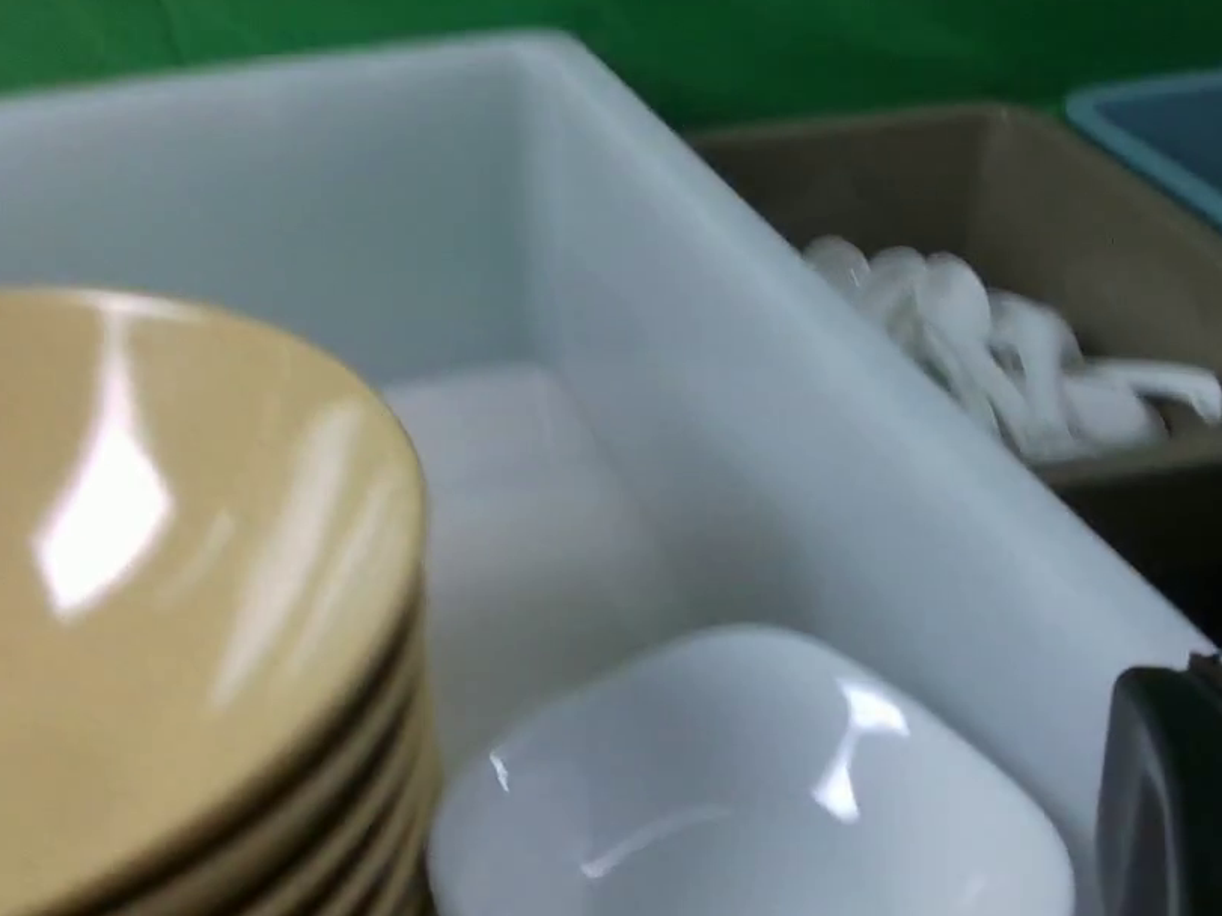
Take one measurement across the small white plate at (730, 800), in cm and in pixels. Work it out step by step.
Actual span ~ 13.3 cm
Edge pixels: (451, 786), (1016, 786)
Span in pixels = 1016 - 451 = 565 px
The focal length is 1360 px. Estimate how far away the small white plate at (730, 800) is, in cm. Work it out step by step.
Distance from the camera = focal length * actual span / span in pixels = 1360 * 13.3 / 565 = 32.0 cm
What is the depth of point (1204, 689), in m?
0.106
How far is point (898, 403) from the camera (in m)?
0.389
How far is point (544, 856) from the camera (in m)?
0.323
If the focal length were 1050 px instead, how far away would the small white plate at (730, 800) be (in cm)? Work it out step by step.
Distance from the camera = focal length * actual span / span in pixels = 1050 * 13.3 / 565 = 24.7 cm
